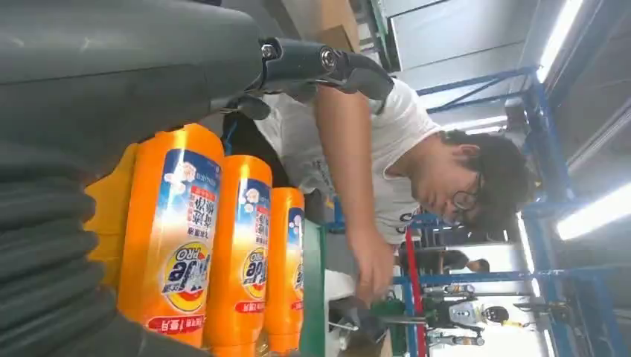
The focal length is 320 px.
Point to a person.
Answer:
[387,171]

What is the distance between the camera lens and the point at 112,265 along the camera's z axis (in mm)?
297

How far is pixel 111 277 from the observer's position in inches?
11.62
